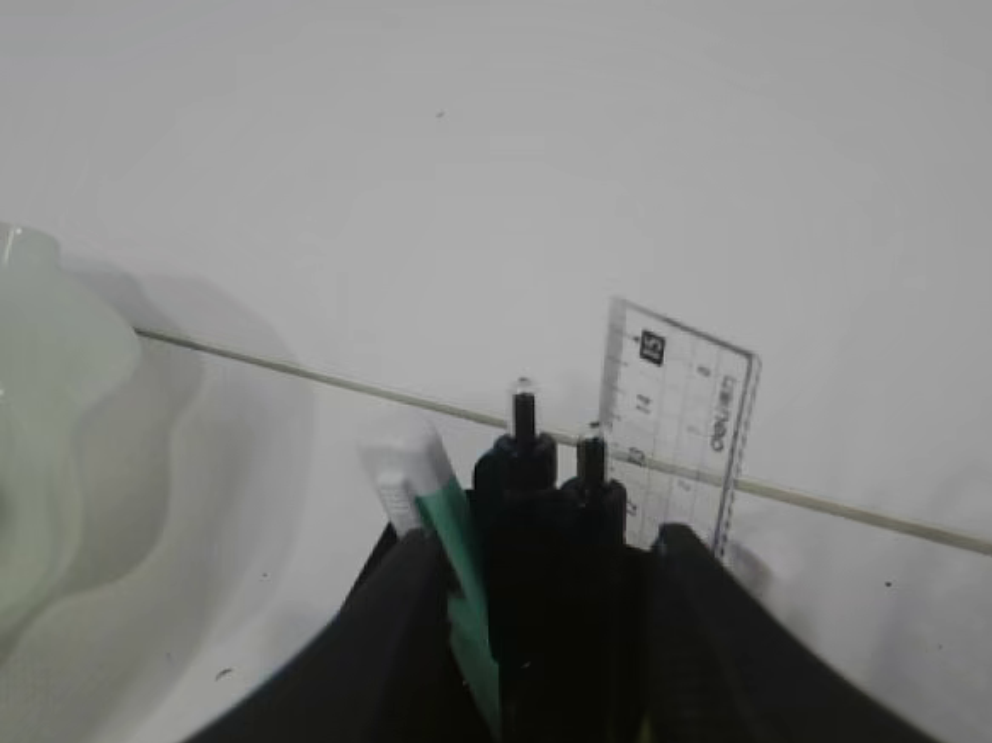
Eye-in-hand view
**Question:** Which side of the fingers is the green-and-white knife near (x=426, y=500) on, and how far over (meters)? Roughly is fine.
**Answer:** 0.02 m to the left

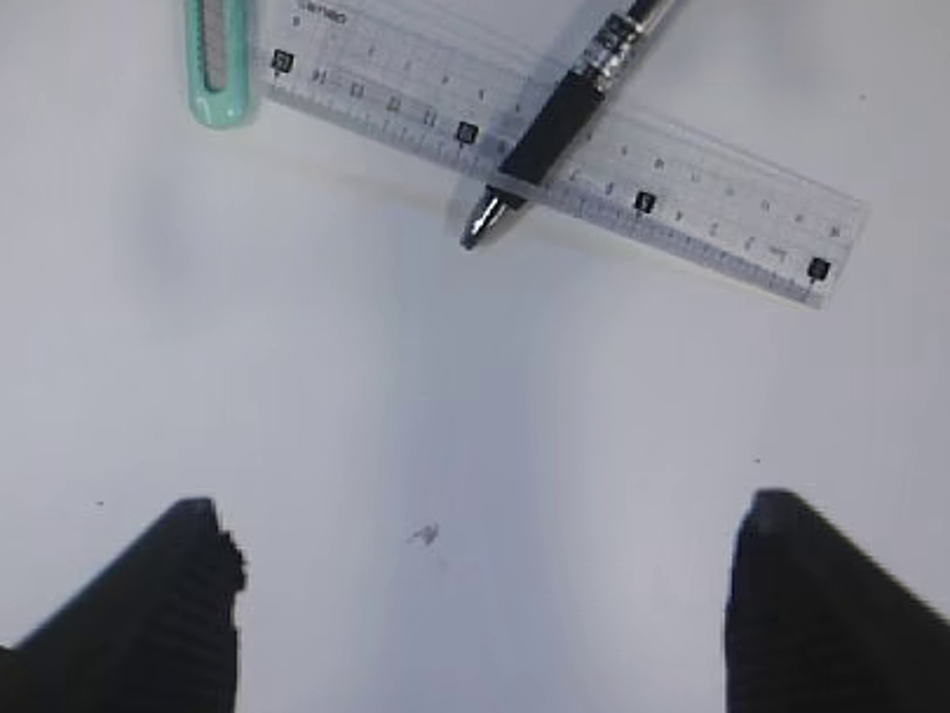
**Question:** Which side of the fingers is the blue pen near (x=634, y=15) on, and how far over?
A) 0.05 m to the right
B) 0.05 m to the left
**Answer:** A) 0.05 m to the right

